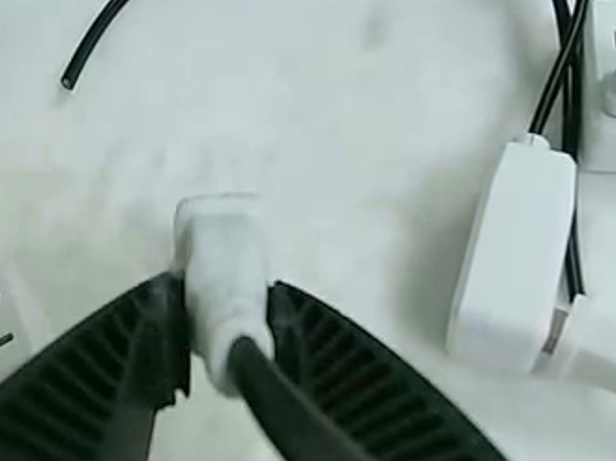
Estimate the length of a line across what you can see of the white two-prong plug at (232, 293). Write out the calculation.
Actual size ≈ 1.3 cm
Endpoints: (185, 301), (267, 288)
Size in the image = √((267 - 185)² + (301 - 288)²) = 83 px
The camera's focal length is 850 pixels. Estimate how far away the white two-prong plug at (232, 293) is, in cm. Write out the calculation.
Depth = focal length · actual size / size in the image = 850 · 1.3 / 83 = 13.3 cm
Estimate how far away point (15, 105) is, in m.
0.274
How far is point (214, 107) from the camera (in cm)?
26.2
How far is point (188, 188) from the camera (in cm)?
24.9
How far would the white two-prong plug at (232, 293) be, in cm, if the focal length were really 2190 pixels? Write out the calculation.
Depth = focal length · actual size / size in the image = 2190 · 1.3 / 83 = 34.3 cm
